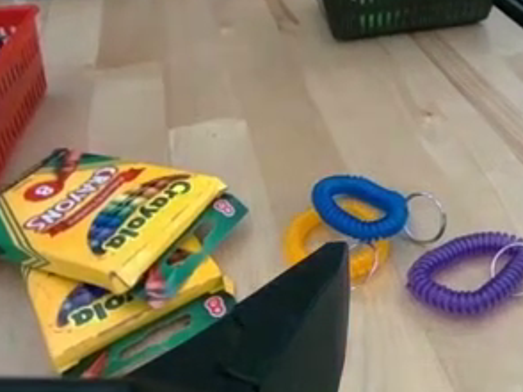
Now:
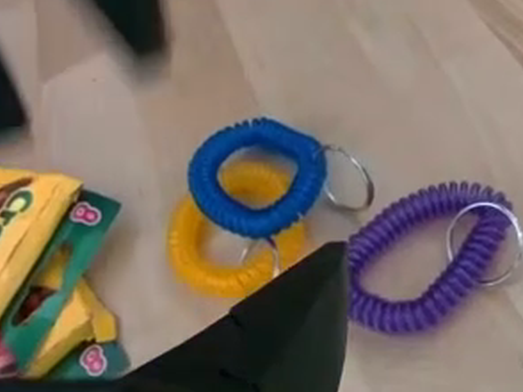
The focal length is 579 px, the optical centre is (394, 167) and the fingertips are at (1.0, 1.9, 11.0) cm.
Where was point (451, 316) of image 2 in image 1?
[492, 309]
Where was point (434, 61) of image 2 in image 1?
[479, 169]
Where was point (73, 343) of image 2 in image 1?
[202, 291]
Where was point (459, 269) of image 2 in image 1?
[500, 281]
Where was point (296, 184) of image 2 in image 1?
[390, 215]
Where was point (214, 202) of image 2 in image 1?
[334, 213]
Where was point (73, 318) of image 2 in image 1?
[209, 272]
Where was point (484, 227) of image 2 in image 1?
[519, 257]
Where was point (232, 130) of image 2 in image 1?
[339, 178]
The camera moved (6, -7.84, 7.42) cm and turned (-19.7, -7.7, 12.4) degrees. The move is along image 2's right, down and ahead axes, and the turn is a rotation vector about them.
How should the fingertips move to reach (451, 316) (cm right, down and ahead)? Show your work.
Match in image 1: (492, 309)
Lens distortion: small
With the camera's turn undone = (492, 309) rotated by (19.7, 7.7, -12.4) degrees = (579, 76)
Parallax in y = 76 − 316 = -240 px
Pixels from centre = 76 − 167 = -91 px
Depth = (focal length × move down − pixels from centre × move ahead) / parallax = (579 × (-7.84) − (-91) × 7.42) / (-240) = (-4539.36 − (-675.22)) / (-240) = -3864.14 / (-240) = 16.1 cm
Right of the camera = (x − centre x) × depth / focal length = (451 − 394) × 16.1 / 579 = 1.6 cm
Down from the camera = (y − centre y) × depth / focal length = (316 − 167) × 16.1 / 579 = 4.1 cm
From the fingertips = (right, down, depth) − fingertips = (1.6, 4.1, 16.1) − (1.0, 1.9, 11.0) = (0.6, 2.2, 5.1) cm
Is that point where the fingertips would close? no
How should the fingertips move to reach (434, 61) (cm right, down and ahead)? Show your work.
Match in image 1: (479, 169)
Lens distortion: small
With the camera's turn undone = (479, 169) rotated by (19.7, 7.7, -12.4) degrees = (545, -70)
Parallax in y = -70 − 61 = -131 px
Pixels from centre = -70 − 167 = -237 px
Depth = (focal length × move down − pixels from centre × move ahead) / parallax = (579 × (-7.84) − (-237) × 7.42) / (-131) = (-4539.36 − (-1758.54)) / (-131) = -2780.82 / (-131) = 21.2 cm
Right of the camera = (x − centre x) × depth / focal length = (434 − 394) × 21.2 / 579 = 1.5 cm
Down from the camera = (y − centre y) × depth / focal length = (61 − 167) × 21.2 / 579 = -3.9 cm
From the fingertips = (right, down, depth) − fingertips = (1.5, -3.9, 21.2) − (1.0, 1.9, 11.0) = (0.5, -5.8, 10.2) cm
Is that point where the fingertips would close? no
